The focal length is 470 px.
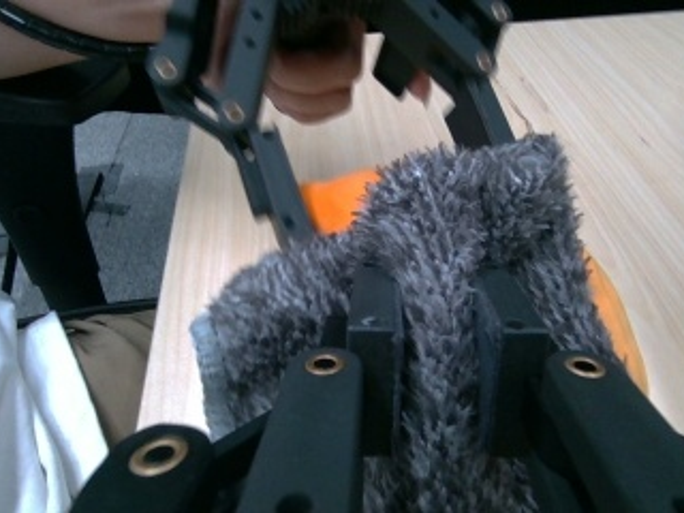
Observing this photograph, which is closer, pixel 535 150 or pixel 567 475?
pixel 567 475

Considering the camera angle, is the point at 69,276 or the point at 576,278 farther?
the point at 69,276

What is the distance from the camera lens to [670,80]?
392 mm

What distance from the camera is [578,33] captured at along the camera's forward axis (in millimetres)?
462

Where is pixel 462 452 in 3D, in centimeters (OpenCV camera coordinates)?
(2.0, 3.3, 7.6)

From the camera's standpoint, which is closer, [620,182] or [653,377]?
[653,377]

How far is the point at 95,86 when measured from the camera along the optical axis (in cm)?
32.7

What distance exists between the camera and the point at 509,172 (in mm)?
82

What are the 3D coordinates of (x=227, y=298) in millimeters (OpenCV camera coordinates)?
(-21, 8, 87)

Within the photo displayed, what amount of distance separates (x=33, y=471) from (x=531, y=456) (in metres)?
0.283

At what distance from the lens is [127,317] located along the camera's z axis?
36.8 cm

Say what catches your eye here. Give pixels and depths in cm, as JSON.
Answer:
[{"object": "grey cloth", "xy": [441, 214], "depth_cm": 8.4}]

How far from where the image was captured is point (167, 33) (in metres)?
0.139

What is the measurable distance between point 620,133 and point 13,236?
530 mm

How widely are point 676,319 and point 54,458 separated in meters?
0.344

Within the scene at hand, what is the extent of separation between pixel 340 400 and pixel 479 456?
3.3 centimetres

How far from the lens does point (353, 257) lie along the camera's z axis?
9.0 cm

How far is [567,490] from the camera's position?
58 millimetres
